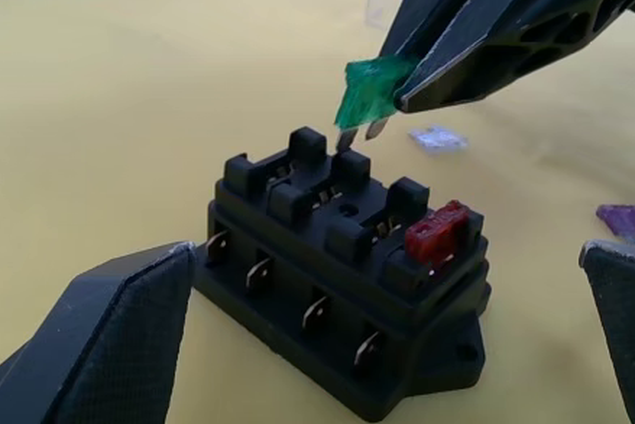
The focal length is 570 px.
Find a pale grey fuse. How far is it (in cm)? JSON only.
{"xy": [437, 138], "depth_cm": 23.9}
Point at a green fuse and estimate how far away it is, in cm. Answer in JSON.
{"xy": [368, 91], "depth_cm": 10.8}
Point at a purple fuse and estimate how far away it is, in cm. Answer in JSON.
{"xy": [632, 220], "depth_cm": 19.9}
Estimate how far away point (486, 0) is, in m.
0.103
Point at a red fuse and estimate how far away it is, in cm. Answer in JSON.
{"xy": [437, 235], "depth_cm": 12.4}
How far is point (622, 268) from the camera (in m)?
0.089
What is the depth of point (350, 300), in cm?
12.7
